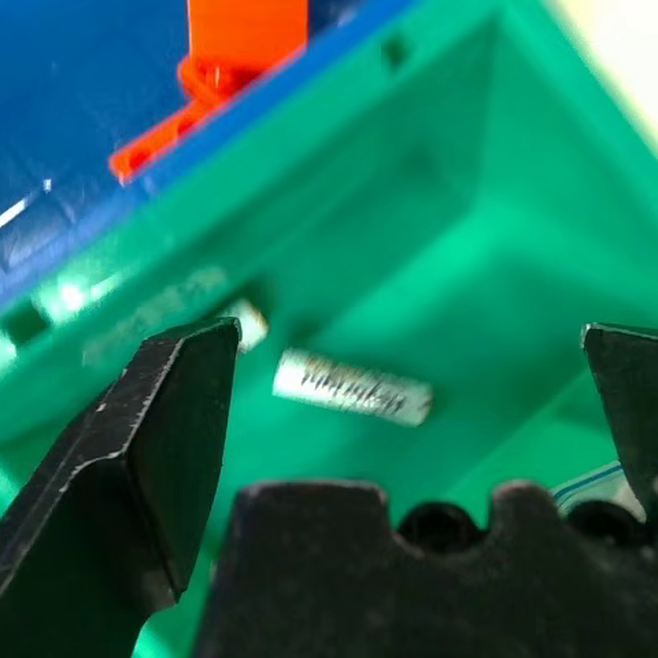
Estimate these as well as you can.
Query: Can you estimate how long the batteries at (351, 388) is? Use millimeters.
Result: about 52mm
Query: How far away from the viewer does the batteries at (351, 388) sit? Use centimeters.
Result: about 17.5cm
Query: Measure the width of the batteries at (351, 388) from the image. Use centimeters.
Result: about 1.5cm
